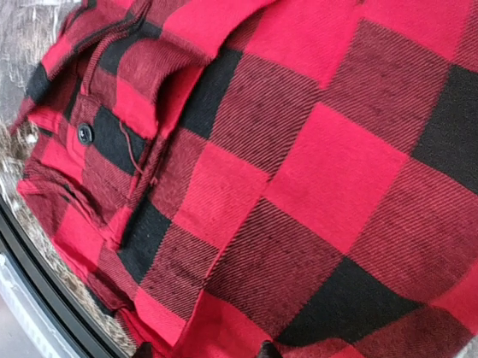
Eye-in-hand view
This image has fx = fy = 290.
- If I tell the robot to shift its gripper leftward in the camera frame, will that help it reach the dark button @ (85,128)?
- Yes
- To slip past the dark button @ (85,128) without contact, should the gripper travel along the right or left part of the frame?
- Right
